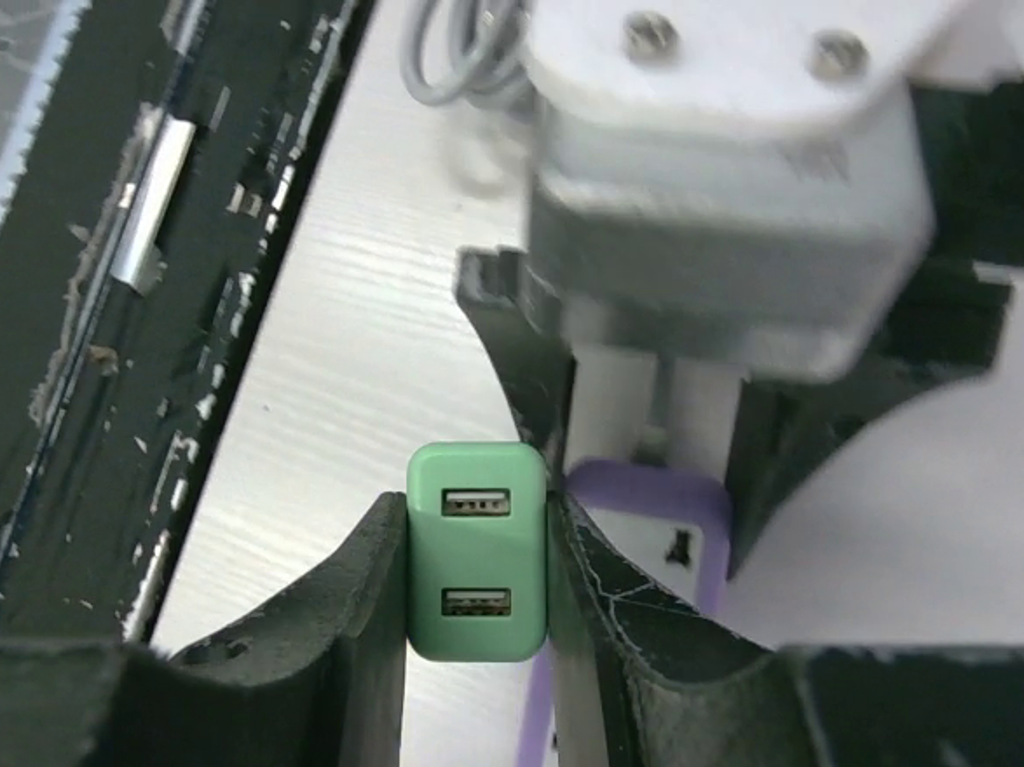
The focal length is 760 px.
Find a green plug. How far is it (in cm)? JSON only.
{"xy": [477, 480], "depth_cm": 13.5}
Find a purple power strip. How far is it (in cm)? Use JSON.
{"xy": [662, 509], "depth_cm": 21.7}
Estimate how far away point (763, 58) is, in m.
0.077
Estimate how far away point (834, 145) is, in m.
0.074
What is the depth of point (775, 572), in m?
0.244
